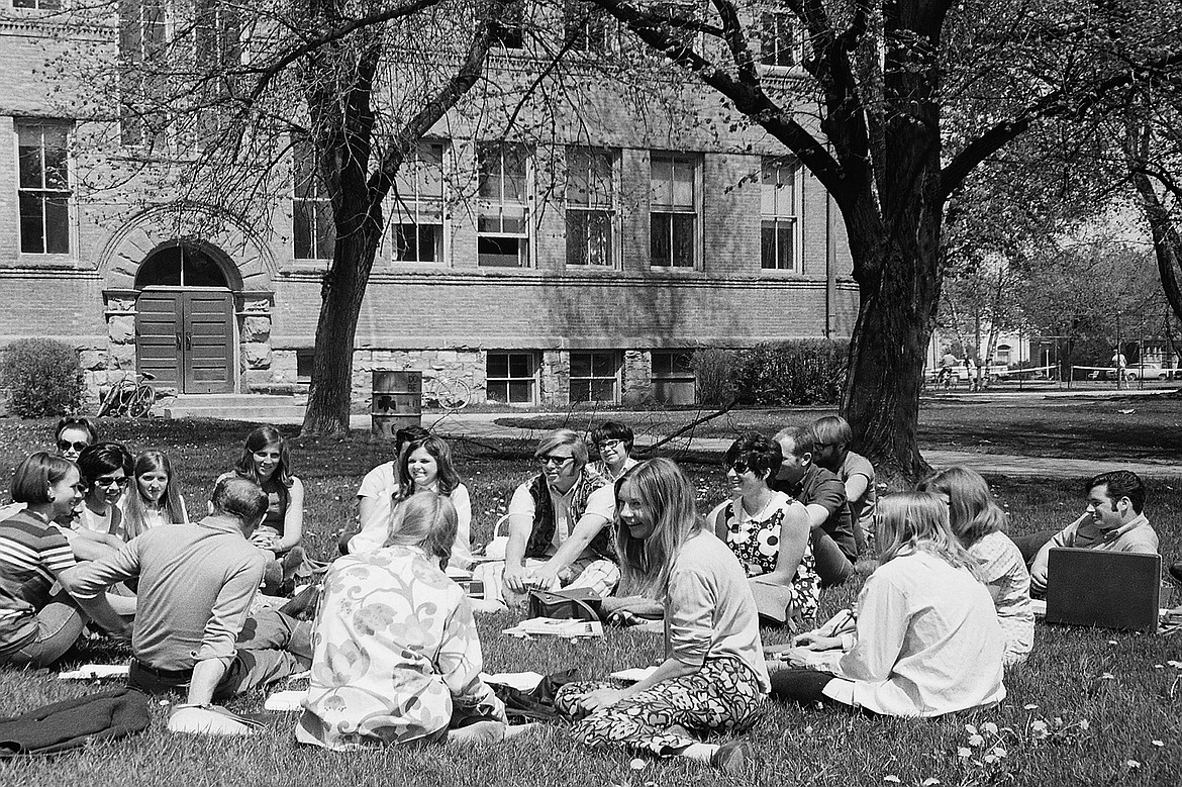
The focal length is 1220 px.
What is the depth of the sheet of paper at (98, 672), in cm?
599.6
